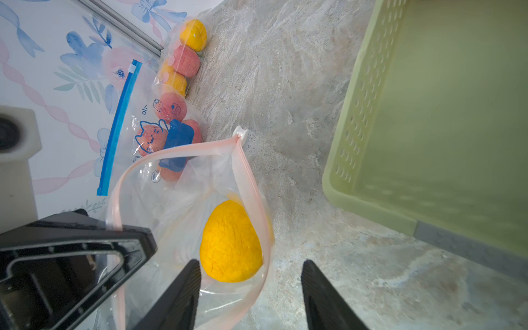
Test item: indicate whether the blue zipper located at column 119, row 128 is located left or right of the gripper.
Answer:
left
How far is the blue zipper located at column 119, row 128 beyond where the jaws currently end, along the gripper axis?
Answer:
10.2 in
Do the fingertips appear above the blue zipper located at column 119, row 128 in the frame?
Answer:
no
